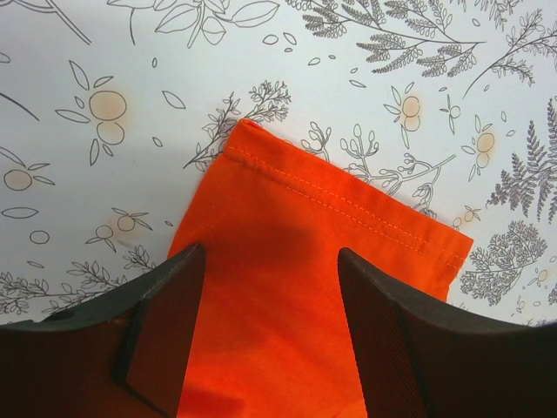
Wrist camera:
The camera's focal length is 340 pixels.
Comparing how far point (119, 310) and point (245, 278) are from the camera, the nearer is point (119, 310).
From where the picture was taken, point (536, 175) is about 213 millimeters away.
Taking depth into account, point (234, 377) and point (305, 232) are 83 millimeters apart.
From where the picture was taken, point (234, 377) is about 173 millimeters away.
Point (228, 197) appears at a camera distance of 149 millimeters.
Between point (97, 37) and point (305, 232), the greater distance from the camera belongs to point (305, 232).
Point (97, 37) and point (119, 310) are 99 millimeters apart.
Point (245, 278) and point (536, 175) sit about 194 millimeters from each other.
